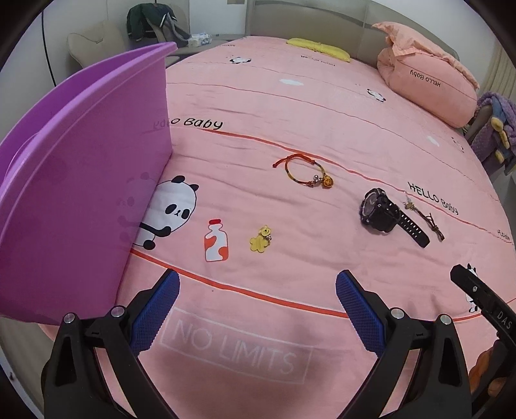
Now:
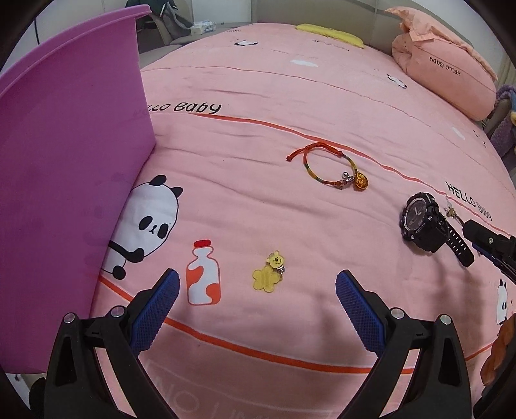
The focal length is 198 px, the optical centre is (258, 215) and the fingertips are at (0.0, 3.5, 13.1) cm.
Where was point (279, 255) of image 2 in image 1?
[267, 228]
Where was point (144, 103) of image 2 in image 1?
[165, 118]
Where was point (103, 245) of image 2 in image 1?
[134, 226]
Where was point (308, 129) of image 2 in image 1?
[290, 143]
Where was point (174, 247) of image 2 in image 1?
[194, 224]
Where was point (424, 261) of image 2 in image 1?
[380, 239]
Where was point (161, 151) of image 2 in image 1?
[177, 157]
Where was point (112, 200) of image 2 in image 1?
[142, 193]
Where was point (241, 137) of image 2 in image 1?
[238, 149]
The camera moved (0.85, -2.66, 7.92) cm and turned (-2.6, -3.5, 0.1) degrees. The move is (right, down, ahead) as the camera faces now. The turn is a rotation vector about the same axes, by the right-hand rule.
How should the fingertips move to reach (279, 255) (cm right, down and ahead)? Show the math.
Match in image 1: (267, 228)
Lens distortion: small
Corrected for the turn = (267, 228) rotated by (2.6, 3.5, -0.1) degrees = (279, 219)
Parallax in y = 219 - 255 = -36 px
Pixels from centre = 219 - 215 = 4 px
Depth = (focal length * move down - pixels from centre * move ahead) / parallax = (198 * (-2.66) - 4 * 7.92) / (-36) = (-526.68 - 31.68) / (-36) = -558.36 / (-36) = 15.5 cm
Right of the camera = (x - centre x) * depth / focal length = (279 - 258) * 15.5 / 198 = 1.6 cm
Down from the camera = (y - centre y) * depth / focal length = (255 - 215) * 15.5 / 198 = 3.1 cm
Offset = (right, down, depth) - fingertips = (1.6, 3.1, 15.5) - (0.0, 3.5, 13.1) = (1.6, -0.4, 2.4) cm
Between the fingers? no
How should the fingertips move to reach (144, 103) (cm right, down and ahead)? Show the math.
Match in image 1: (165, 118)
Lens distortion: too large to triangulate
Depth by eye: about 17.1 cm
Right of the camera: about -12.9 cm
Down from the camera: about -12.7 cm
Offset = (right, down, depth) - fingertips = (-12.9, -12.7, 17.1) - (0.0, 3.5, 13.1) = (-12.9, -16.2, 4.0) cm
Between the fingers? no
